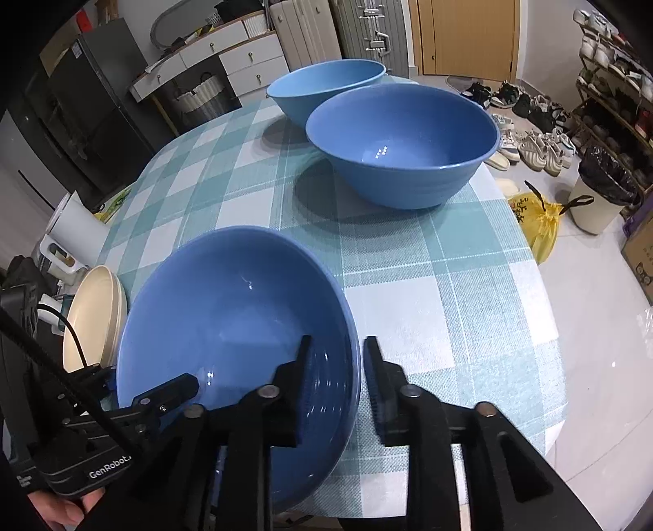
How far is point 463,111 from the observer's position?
18.8cm

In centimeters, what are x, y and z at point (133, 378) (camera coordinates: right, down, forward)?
(-14.1, 6.6, 12.1)

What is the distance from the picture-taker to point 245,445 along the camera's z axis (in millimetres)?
52

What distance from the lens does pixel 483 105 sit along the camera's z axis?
3.243ft

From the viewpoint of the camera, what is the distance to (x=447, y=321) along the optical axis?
18.2cm

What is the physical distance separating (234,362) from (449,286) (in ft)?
0.600

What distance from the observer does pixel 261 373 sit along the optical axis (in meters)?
0.174

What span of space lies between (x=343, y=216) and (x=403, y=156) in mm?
105

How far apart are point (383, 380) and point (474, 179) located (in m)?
0.260

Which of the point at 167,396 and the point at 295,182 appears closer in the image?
the point at 167,396

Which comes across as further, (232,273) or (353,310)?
(353,310)

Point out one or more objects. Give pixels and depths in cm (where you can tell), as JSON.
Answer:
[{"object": "dark fridge", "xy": [94, 102]}, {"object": "yellow bag", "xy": [539, 221], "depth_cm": 48.0}, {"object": "lined bin", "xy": [600, 192]}, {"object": "white jug", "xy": [76, 233]}]

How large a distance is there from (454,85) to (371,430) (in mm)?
2042

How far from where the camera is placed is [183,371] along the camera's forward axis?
0.520ft

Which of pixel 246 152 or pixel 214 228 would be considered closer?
pixel 214 228

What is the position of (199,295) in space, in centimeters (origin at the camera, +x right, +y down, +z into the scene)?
(-10.4, 1.0, 16.8)

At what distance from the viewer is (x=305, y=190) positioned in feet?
0.903

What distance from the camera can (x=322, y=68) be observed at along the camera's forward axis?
11.88 inches
